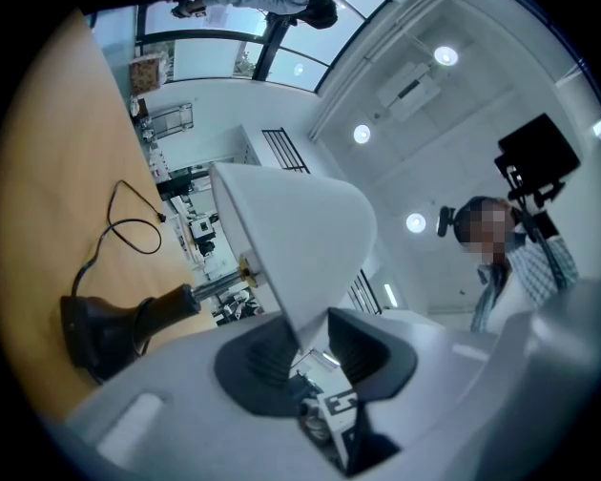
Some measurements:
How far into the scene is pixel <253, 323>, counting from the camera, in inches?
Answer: 3.2 inches
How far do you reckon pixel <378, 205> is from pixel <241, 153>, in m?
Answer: 4.303 metres
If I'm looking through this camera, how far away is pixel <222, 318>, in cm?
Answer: 220.2 centimetres
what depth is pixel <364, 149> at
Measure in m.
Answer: 3.425 metres
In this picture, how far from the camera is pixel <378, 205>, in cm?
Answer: 381.5 centimetres
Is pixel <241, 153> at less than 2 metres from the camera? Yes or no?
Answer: No
